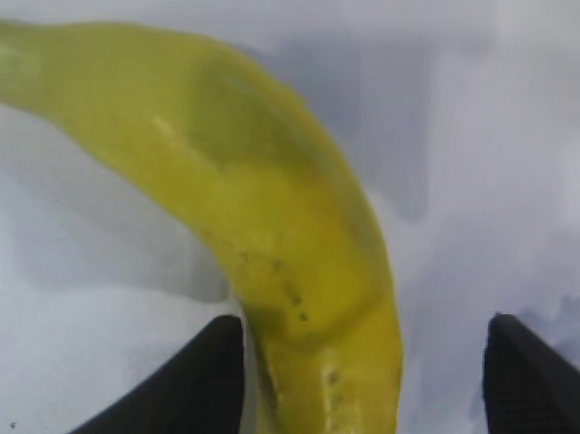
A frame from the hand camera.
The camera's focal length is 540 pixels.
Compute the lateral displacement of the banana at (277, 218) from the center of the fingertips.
Left by 1.7 cm
